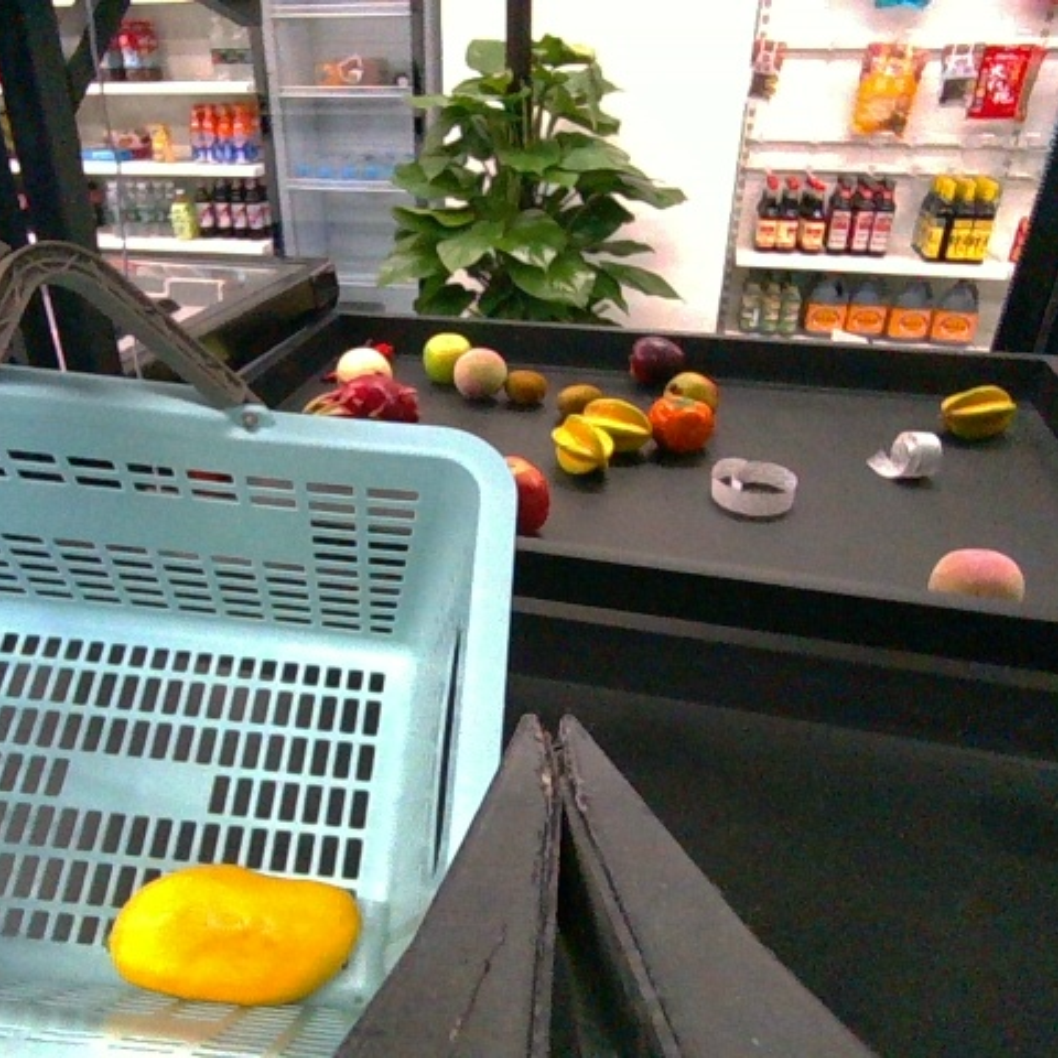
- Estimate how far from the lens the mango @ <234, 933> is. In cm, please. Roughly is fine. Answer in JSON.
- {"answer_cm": 43}
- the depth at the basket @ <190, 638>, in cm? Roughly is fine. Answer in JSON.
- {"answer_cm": 56}
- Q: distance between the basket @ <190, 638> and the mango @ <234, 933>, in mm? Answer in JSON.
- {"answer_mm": 191}
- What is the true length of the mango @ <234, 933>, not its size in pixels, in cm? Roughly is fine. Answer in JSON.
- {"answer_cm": 12}
